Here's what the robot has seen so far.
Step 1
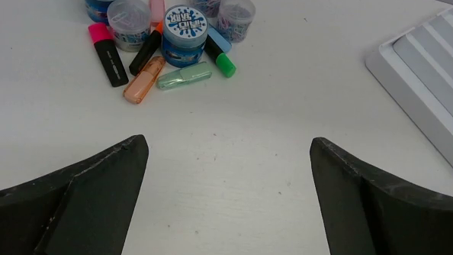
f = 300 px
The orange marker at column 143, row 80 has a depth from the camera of 422 millimetres.
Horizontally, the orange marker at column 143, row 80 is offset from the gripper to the left.
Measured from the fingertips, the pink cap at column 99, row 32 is 368 millimetres away.
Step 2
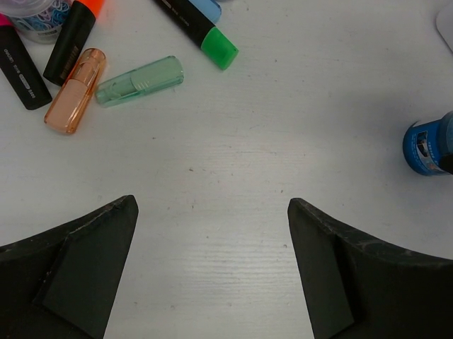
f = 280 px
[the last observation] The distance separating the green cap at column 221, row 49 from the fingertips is 177 millimetres.
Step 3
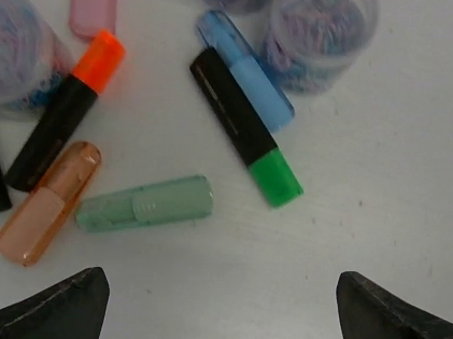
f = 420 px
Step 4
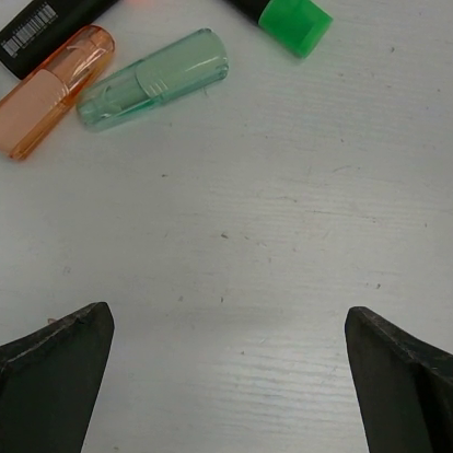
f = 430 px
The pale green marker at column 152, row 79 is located 144 millimetres from the end effector's fingertips.
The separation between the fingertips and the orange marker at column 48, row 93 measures 159 millimetres.
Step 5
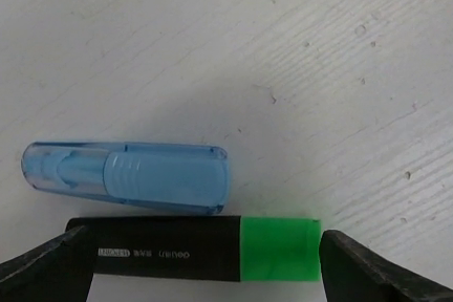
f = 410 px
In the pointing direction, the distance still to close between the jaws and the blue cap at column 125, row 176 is 24 millimetres.
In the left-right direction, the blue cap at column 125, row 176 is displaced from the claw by 32 millimetres to the left.
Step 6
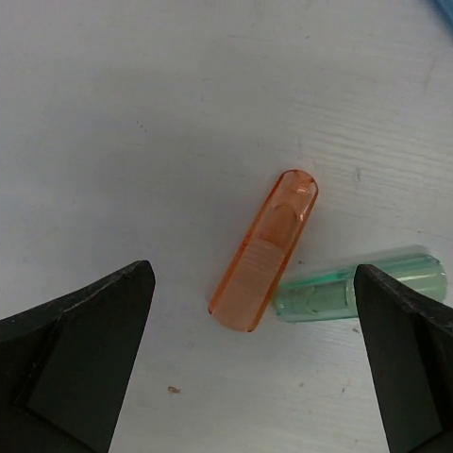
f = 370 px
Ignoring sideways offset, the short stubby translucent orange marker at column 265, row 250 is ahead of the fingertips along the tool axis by 24 millimetres.
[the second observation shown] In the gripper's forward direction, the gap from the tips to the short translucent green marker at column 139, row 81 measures 147 millimetres.
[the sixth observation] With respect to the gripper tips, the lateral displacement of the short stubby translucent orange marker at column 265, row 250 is 5 millimetres to the right.
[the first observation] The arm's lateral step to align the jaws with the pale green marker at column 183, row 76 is 76 millimetres to the left.
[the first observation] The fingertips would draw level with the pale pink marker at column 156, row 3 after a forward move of 362 millimetres.
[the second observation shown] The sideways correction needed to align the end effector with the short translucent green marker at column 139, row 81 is 72 millimetres to the left.
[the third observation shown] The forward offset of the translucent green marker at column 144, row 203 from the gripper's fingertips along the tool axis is 94 millimetres.
